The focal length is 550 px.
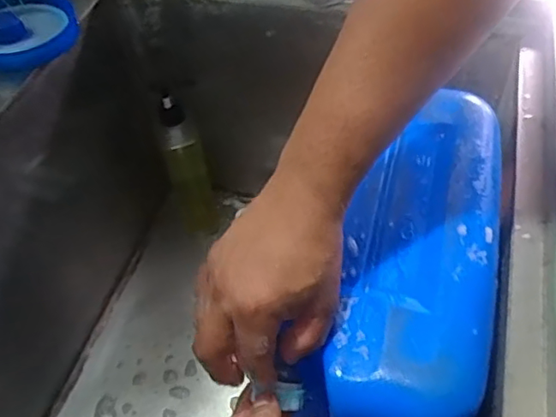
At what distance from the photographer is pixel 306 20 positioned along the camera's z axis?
2.413 ft

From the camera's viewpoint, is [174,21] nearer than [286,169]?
No

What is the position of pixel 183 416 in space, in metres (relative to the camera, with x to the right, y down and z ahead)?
(-0.133, 0.294, 0.779)

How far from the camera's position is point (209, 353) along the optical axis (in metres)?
0.349

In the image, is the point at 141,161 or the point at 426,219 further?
the point at 141,161

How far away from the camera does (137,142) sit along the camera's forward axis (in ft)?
2.777

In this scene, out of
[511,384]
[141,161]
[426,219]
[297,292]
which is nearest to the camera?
[297,292]

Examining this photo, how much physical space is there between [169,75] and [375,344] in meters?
0.555

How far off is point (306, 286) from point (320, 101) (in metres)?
0.114

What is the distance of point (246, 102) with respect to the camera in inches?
32.99

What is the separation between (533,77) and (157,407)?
64.8cm

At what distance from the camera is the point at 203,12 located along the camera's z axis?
0.740 meters

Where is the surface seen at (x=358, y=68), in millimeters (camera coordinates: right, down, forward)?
(47, -81, 323)

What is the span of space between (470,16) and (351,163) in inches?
4.06

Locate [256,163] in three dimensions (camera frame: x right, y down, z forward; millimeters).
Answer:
(-40, -86, 1057)

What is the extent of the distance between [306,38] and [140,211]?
1.295 ft

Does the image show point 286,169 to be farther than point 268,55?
No

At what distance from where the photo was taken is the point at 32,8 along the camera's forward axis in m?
0.700

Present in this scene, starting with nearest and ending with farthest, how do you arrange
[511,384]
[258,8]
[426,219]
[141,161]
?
[511,384], [426,219], [258,8], [141,161]

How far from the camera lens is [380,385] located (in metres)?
0.343

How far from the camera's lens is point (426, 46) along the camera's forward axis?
1.017ft

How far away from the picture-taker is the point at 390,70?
1.041ft

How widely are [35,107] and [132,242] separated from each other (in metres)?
0.331
